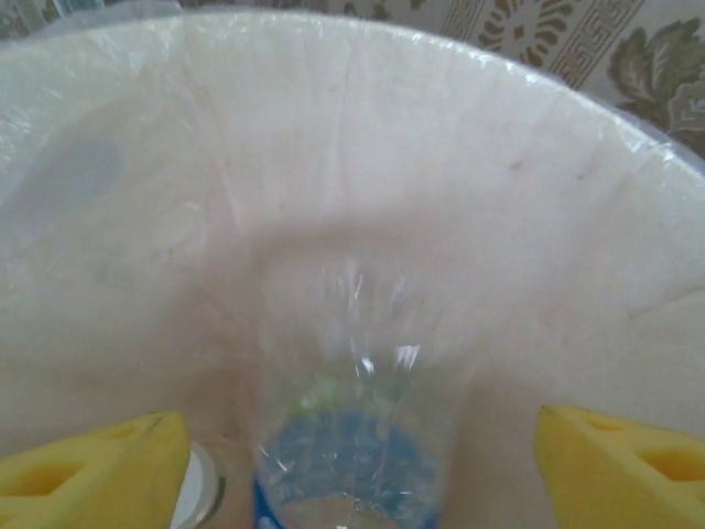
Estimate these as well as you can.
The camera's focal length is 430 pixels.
How far into the scene is the pink liner near (441,165), counting from the camera? (Unit: cm) -> 16.1 cm
Now determine: the white cap near (198,485) or the surface at (574,144), which is farther from the camera? -> the white cap near (198,485)
distance camera the surface at (532,395)
(Unit: cm) -> 19.8 cm
Which lies at a shorter distance from the camera: the surface at (418,55) or the surface at (597,332)? -> the surface at (418,55)
What's the spatial distance between the surface at (574,144) and the surface at (497,147)? (Unit: cm) -> 2.4 cm
What's the z-distance of the surface at (497,147) from the camera? (Unit: cm) -> 14.8 cm
